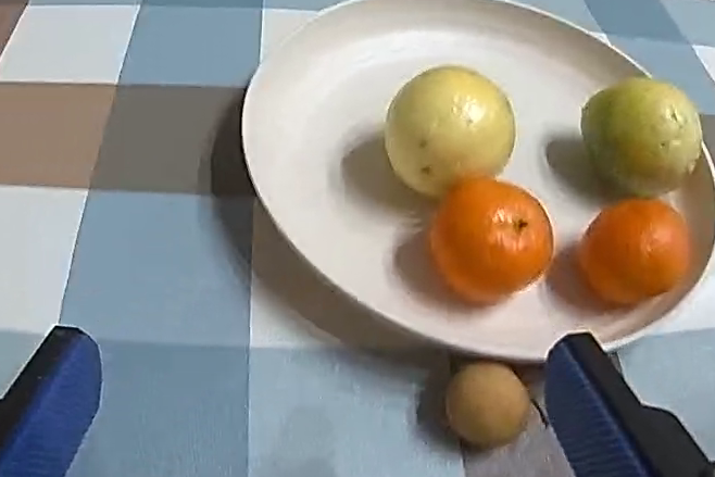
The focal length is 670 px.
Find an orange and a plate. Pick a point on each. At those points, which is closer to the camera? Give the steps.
Orange: at (488, 227), depth ≈ 21.0 cm
Plate: at (318, 96), depth ≈ 28.9 cm
Comparison: 21.0 < 28.9
Answer: orange
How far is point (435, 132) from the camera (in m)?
0.228
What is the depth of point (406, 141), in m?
0.232
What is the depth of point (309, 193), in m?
0.253
